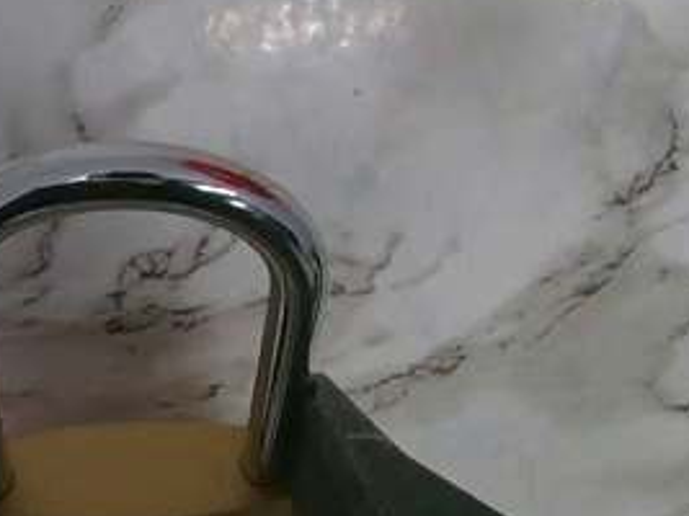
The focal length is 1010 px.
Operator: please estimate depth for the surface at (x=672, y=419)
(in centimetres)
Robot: 22.5 cm
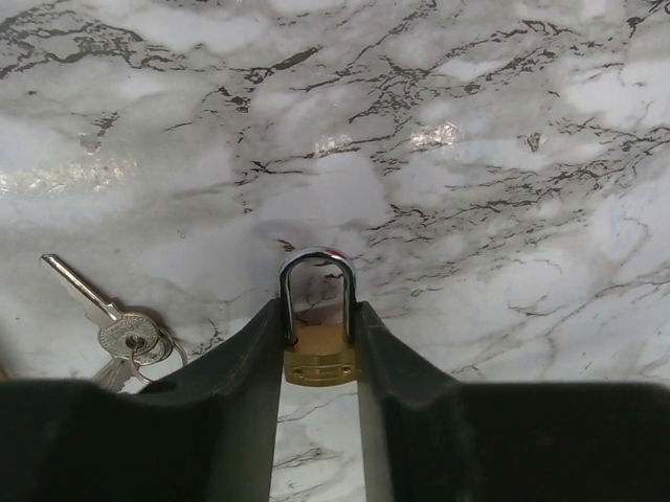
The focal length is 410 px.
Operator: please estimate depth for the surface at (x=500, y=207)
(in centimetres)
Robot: 15.2 cm
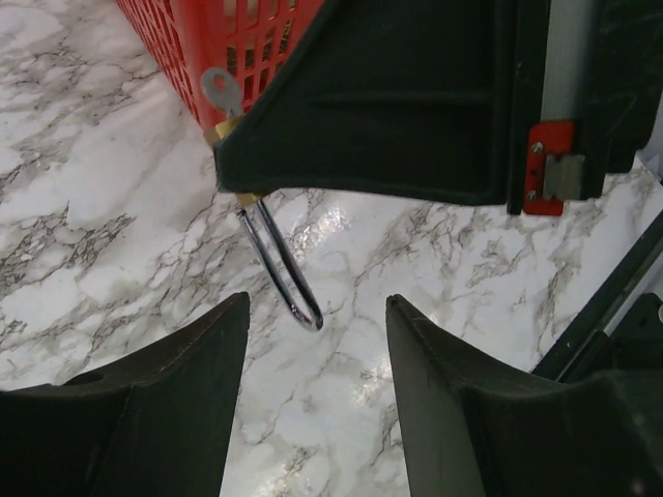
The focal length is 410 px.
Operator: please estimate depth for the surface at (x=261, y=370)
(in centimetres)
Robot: 36.7 cm
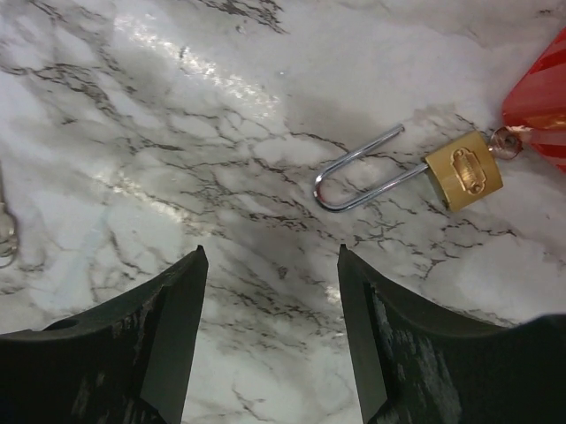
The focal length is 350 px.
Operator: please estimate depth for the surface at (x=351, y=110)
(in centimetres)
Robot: 16.5 cm
